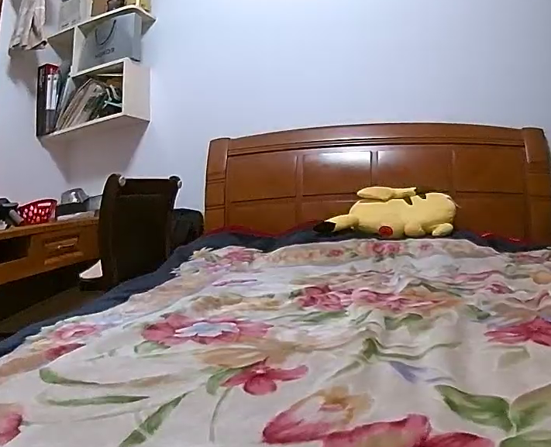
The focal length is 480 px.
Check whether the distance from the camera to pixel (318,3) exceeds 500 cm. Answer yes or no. No.
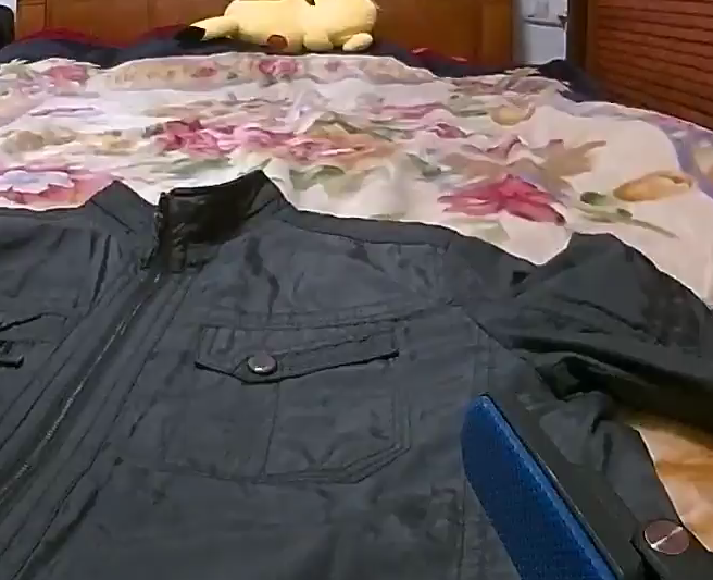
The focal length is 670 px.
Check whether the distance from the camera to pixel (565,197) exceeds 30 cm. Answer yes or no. Yes.
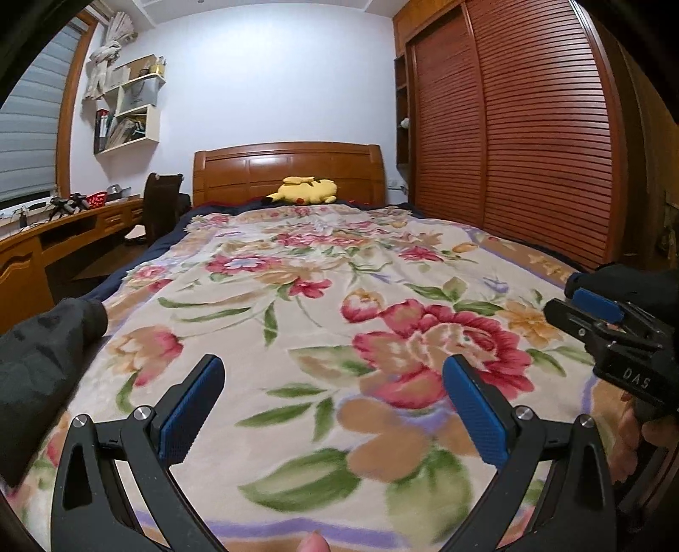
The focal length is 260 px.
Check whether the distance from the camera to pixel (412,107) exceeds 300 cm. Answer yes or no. No.
